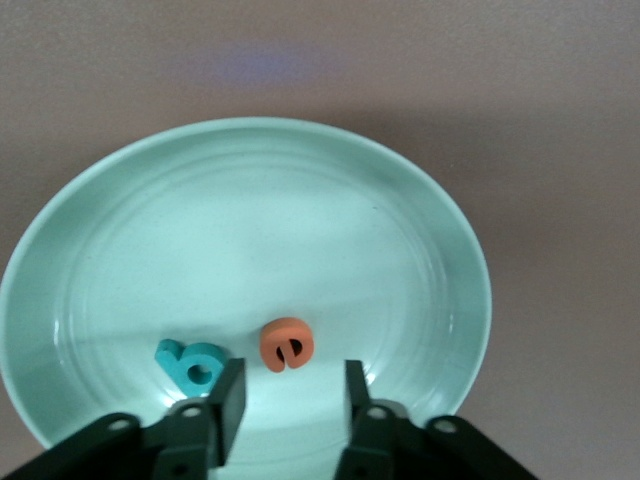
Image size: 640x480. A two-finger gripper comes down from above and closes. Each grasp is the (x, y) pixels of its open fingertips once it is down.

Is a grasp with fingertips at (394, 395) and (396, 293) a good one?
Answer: No

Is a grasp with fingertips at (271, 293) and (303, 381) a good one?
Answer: Yes

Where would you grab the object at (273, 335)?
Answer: [[237, 347], [336, 333]]

